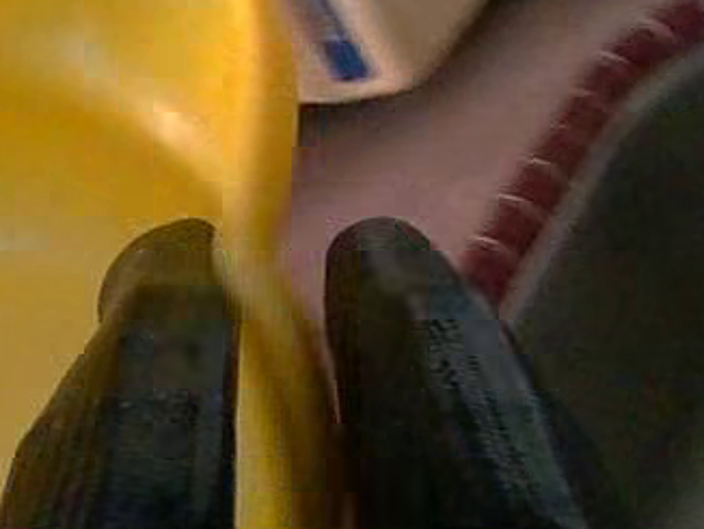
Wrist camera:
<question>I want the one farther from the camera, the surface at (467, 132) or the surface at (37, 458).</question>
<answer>The surface at (467, 132), it's more distant.</answer>
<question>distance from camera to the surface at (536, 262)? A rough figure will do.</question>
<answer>Its depth is about 27 centimeters.</answer>
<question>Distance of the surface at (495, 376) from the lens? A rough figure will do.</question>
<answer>7 centimeters, roughly.</answer>
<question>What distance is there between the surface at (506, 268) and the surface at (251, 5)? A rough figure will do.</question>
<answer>Straight line: 19 centimeters.</answer>
